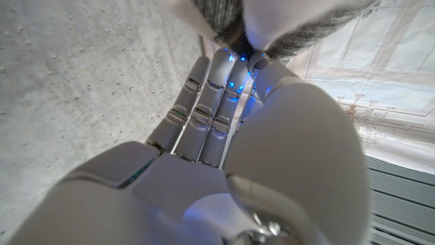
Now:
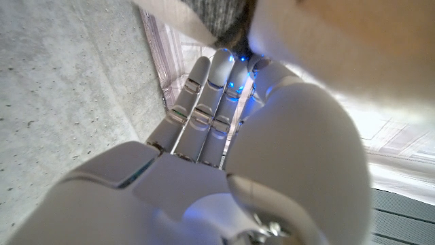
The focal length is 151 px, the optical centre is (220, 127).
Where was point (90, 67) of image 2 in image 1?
[162, 49]
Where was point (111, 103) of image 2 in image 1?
[173, 78]
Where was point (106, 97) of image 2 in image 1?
[170, 74]
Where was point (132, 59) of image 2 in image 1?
[187, 42]
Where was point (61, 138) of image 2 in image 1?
[145, 102]
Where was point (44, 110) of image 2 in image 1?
[137, 80]
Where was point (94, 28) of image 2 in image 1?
[165, 17]
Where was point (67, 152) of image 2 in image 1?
[147, 112]
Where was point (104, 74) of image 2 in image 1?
[169, 55]
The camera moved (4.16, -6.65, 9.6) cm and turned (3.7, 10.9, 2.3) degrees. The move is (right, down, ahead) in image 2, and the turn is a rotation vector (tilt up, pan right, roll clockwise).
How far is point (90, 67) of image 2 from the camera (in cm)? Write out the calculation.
In image 1: (162, 49)
Lens distortion: small, but non-square pixels can throw off triangulation
Estimated depth: about 44.4 cm
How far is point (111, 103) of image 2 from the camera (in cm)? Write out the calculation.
In image 1: (173, 78)
Lens distortion: small
With the camera's turn undone = (173, 78) rotated by (-3.7, -10.9, -2.3) degrees = (138, 88)
Disparity in x = 138 - 111 = 27 px
Pixels from centre = 138 - 220 = -82 px
Depth = (focal length * move right - pixels from centre * move ahead) / disparity = (151 * 4.16 - (-82) * 9.6) / 27 = (628.16 - (-787.2)) / 27 = 1415.36 / 27 = 52.4 cm
